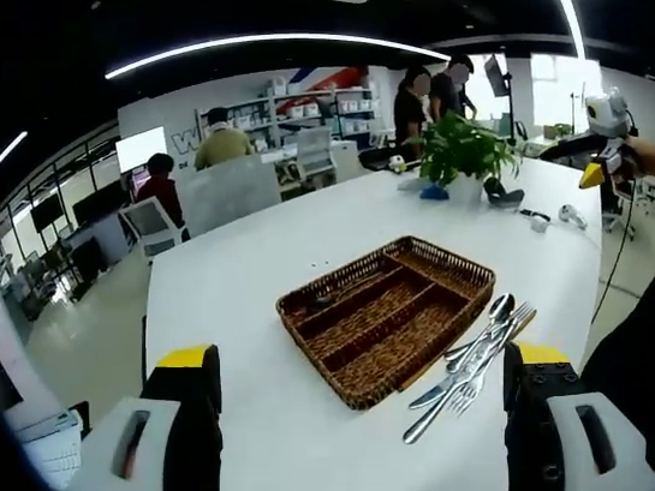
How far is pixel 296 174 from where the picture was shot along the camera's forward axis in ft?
9.778

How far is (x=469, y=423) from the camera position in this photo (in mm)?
228

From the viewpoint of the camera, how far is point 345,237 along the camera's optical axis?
2.459 ft

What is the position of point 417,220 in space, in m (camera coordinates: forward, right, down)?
(0.768, 0.286, -0.080)

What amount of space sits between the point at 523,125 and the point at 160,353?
401.6cm

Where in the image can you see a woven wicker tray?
(386, 315)

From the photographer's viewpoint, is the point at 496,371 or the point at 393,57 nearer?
the point at 496,371

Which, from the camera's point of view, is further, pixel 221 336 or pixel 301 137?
pixel 301 137

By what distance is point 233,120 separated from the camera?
4.713 metres

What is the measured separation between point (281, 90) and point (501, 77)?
467.5 centimetres

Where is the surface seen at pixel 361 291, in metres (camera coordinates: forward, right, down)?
(0.463, 0.062, 0.085)

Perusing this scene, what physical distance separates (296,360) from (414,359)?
0.625 ft

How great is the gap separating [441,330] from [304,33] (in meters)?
4.327

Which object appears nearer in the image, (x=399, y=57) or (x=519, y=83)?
(x=519, y=83)

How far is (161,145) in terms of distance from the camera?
239.2cm

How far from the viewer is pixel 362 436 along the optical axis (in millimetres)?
255

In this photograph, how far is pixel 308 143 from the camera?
2737 mm

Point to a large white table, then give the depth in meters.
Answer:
(304, 245), 0.747 meters

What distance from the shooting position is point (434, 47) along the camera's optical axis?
151.56 inches

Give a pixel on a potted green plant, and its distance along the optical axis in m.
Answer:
(463, 149), 0.670 m
